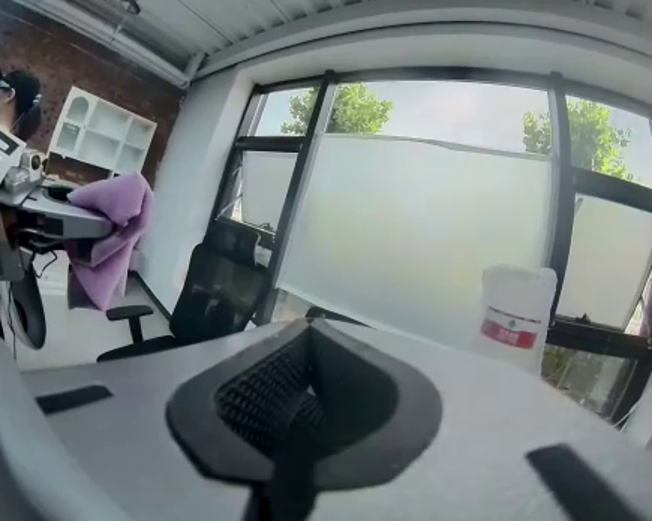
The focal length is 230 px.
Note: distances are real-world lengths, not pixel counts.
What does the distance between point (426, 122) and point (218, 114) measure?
186.4cm

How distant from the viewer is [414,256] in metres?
1.352

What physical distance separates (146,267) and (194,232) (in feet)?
3.268

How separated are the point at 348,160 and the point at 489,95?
1.097m

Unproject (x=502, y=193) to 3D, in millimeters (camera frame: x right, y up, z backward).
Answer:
(1033, 335, -1099)

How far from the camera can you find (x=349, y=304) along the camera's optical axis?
1.547 meters

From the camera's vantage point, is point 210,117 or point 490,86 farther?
point 210,117

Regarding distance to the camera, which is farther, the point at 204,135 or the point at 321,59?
the point at 204,135

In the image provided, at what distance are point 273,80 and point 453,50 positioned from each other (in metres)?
1.662

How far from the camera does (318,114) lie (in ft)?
4.975

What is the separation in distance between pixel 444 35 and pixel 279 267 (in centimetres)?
194.4

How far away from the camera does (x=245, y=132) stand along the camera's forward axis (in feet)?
6.426

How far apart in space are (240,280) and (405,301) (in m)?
0.962

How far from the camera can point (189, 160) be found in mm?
1902

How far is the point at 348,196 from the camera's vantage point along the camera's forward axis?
1.534 meters

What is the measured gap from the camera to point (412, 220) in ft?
4.420

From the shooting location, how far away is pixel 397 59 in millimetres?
1170

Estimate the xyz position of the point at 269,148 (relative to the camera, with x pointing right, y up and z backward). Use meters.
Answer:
(-0.505, 0.979, -1.793)

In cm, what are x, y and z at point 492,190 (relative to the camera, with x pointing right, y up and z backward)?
(97.9, 36.0, -112.4)

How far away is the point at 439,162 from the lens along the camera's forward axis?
4.107 feet

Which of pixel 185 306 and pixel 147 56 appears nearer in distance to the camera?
pixel 185 306
